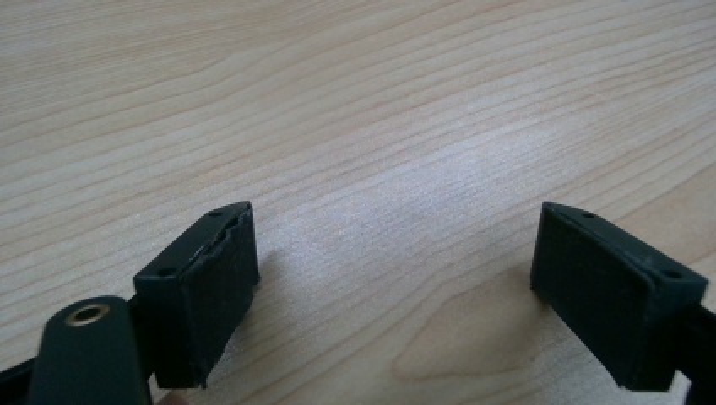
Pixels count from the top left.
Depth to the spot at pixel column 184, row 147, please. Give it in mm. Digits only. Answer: 126
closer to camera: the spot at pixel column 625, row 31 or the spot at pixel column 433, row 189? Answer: spot at pixel column 433, row 189
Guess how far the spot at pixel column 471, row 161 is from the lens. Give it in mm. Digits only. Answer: 122
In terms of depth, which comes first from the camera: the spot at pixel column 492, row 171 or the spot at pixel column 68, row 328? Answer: spot at pixel column 68, row 328
